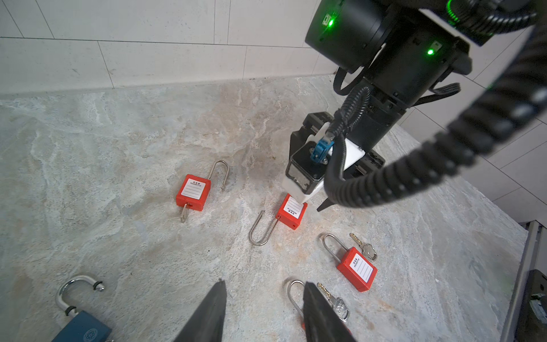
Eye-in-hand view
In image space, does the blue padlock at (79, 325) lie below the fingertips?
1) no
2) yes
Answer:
2) yes
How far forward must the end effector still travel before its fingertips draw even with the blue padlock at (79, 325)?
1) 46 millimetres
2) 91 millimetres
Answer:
1) 46 millimetres
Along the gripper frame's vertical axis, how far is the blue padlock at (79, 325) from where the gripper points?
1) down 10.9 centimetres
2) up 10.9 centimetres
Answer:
1) down 10.9 centimetres
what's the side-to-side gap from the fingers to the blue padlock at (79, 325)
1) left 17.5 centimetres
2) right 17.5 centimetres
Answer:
1) left 17.5 centimetres
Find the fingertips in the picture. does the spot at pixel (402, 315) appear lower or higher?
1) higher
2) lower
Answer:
2) lower
